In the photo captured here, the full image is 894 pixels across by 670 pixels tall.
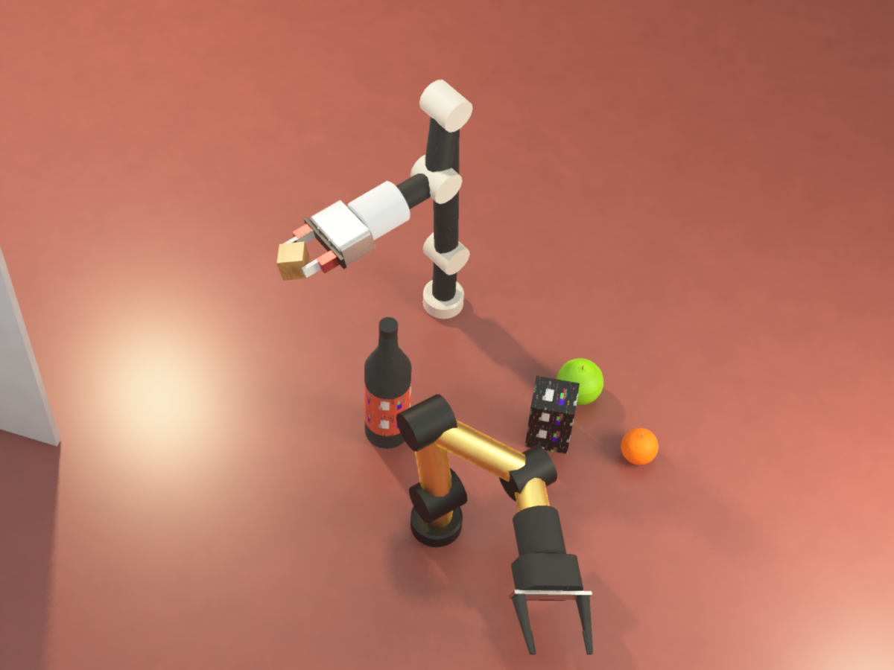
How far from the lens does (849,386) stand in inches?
105.47

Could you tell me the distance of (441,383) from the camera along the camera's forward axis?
2.649 m

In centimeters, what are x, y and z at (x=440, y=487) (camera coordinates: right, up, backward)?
(-1.0, -23.7, -236.0)

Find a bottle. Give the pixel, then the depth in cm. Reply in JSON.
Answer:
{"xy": [386, 387], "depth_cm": 241.8}

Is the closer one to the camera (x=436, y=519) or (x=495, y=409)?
(x=436, y=519)

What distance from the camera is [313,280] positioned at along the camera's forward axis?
2773 millimetres

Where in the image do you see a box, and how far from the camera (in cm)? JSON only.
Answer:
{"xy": [552, 414], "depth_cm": 248.5}

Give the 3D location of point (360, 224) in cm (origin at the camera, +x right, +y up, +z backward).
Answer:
(-13.1, 16.8, -231.7)

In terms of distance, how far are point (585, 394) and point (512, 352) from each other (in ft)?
0.582

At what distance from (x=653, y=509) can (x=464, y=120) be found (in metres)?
0.717

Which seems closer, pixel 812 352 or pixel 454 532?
pixel 454 532

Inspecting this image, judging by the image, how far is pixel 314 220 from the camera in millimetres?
2340

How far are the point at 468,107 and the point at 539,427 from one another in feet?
1.821

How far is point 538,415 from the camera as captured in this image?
249.5cm

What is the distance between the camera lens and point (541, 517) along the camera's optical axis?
2286 millimetres

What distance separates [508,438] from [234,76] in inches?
39.52

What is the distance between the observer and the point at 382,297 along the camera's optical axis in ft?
9.041

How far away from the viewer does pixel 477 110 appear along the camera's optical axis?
119.78 inches
